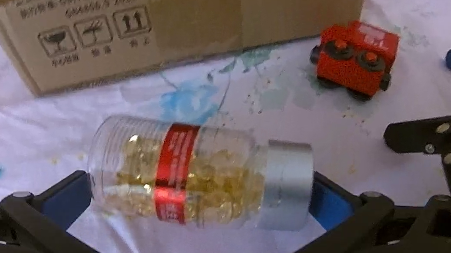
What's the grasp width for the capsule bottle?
4.1 centimetres.
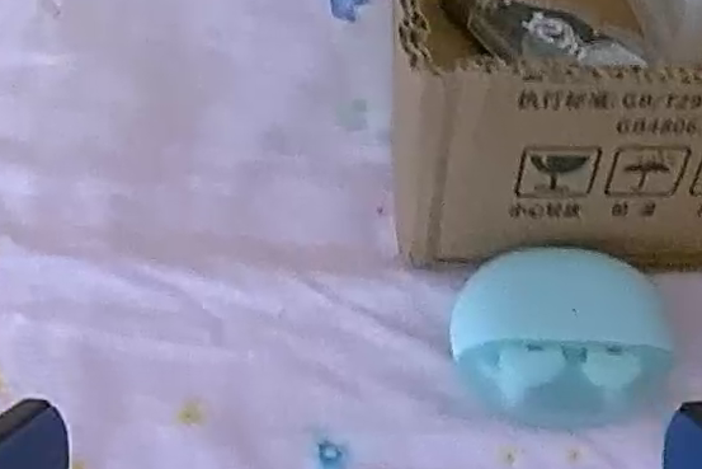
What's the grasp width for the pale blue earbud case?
5.8 centimetres.
